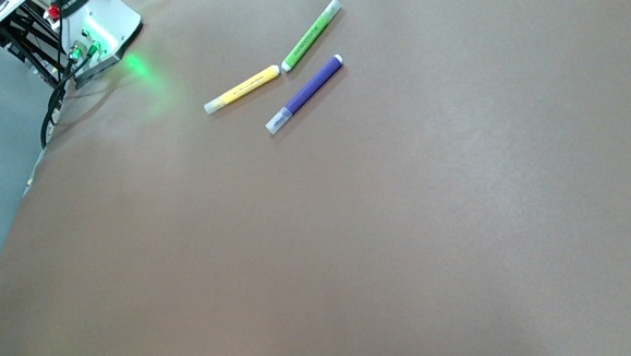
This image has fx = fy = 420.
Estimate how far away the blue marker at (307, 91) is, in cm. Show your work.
Real span ≈ 13.1 cm
Edge pixels: (268, 130), (341, 58)
Apparent span = √((341 − 268)² + (130 − 58)²) = 103 px
Distance = focal length × real span ÷ apparent span = 420 × 13.1 ÷ 103 = 53.4 cm
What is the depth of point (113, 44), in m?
0.982
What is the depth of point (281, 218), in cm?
45.9
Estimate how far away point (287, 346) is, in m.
0.376
